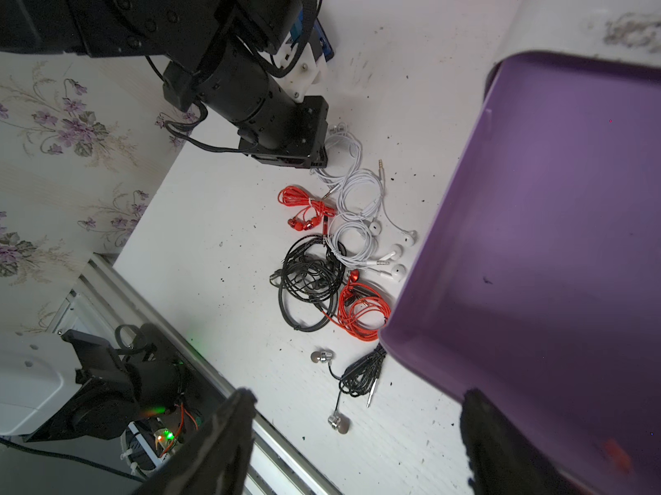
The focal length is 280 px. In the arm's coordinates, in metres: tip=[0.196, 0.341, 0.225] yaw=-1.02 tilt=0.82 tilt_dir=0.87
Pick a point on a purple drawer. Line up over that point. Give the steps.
Purple drawer: at (571, 303)
Going straight down, the gripper lands at: (420, 361)
Error right in the picture ≈ 0.094 m
Error up in the picture ≈ 0.038 m
Picture right, in the arm's axes = (cos(yaw), sin(yaw)) = (cos(-1.02), sin(-1.02)) = (0.523, -0.852)
Picture up, in the arm's axes = (-sin(yaw), cos(yaw)) = (0.852, 0.523)
Move = error right × picture right + error up × picture up = 0.094 × (0.523, -0.852) + 0.038 × (0.852, 0.523) = (0.082, -0.060) m
Goal = tip + move = (0.196, 0.341) + (0.082, -0.060) = (0.278, 0.281) m
Distance to move = √(0.082² + (-0.060)²) = 0.102 m
Lined up already (within 0.02 m)? 0.102 ≥ 0.02, so no
